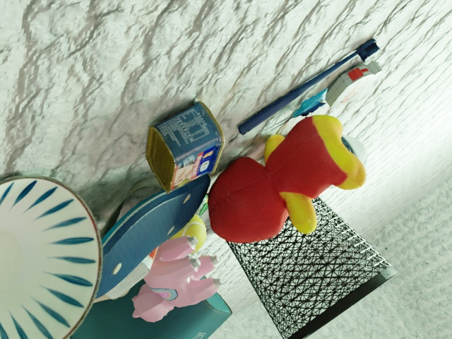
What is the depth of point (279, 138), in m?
0.941
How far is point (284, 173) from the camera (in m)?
0.808
